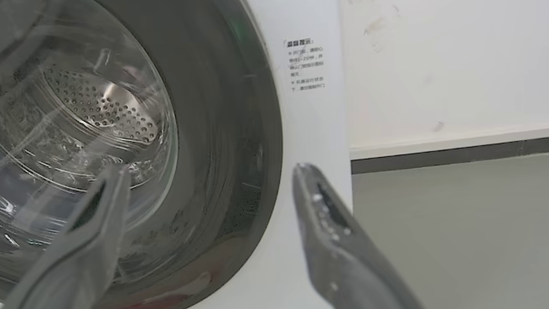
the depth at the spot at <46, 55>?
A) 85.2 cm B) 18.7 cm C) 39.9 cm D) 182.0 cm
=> C
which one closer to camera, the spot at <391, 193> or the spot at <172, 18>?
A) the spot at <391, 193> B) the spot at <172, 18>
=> B
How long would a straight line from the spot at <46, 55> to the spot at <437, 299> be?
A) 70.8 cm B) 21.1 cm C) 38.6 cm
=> A
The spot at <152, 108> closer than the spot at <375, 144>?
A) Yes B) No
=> A
